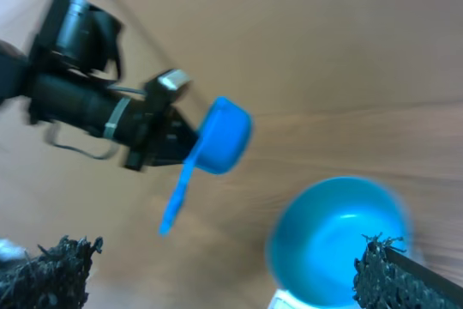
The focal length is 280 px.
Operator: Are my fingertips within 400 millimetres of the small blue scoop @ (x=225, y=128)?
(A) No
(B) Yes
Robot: (B)
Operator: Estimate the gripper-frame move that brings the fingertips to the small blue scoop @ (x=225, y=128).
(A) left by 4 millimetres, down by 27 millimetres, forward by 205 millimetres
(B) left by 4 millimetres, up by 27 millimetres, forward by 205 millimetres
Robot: (A)
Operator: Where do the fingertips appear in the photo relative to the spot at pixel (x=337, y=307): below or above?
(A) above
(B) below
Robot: (A)
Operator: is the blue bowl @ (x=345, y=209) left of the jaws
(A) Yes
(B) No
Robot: (B)
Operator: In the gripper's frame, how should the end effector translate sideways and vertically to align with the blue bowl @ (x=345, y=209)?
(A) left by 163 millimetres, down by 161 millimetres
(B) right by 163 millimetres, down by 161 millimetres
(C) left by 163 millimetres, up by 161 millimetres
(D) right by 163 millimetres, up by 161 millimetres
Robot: (B)
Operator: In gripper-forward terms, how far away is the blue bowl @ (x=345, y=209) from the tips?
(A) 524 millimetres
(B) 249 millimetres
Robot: (B)
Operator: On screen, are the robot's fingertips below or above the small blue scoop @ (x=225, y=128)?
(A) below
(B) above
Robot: (A)
